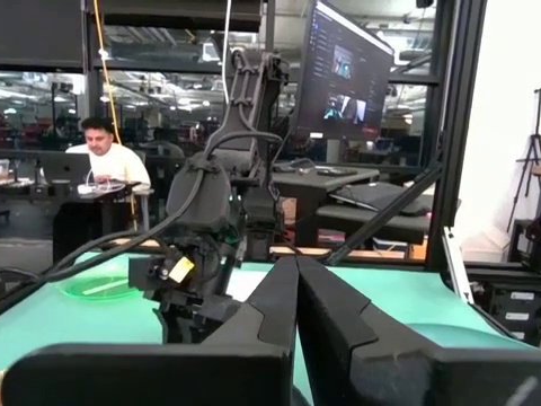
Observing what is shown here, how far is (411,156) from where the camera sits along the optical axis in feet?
11.778

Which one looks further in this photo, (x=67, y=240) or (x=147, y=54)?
(x=147, y=54)

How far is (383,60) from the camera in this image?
1.448m

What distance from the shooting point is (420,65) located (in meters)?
3.393

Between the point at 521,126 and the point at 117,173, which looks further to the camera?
the point at 521,126

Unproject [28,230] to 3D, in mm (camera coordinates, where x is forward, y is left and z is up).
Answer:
(3307, 2260, -258)

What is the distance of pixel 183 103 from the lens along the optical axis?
137.88 inches

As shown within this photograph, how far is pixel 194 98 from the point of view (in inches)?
138.07

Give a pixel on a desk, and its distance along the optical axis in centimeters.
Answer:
(107, 193), 215.8 centimeters

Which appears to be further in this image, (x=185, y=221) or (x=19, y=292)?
(x=19, y=292)

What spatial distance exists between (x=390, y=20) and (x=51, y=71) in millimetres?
3073

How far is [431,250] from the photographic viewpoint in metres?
0.808

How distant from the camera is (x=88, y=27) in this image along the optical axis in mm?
3071

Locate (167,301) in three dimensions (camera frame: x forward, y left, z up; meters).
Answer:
(0.360, 0.103, -0.099)

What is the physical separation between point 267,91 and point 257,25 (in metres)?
3.243

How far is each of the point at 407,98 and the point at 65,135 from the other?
3255 millimetres

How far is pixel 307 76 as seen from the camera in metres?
1.033

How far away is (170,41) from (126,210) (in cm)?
178.5
